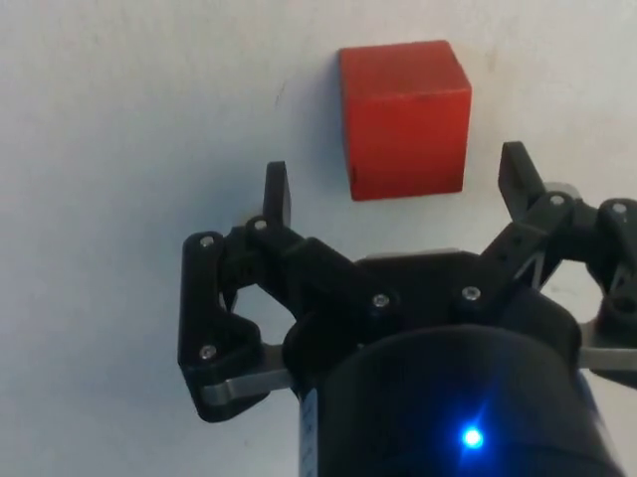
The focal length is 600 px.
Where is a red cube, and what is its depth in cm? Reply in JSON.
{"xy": [405, 91], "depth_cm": 23.7}
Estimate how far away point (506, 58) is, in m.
0.280
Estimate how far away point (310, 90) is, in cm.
28.5
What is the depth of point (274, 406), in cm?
44.2
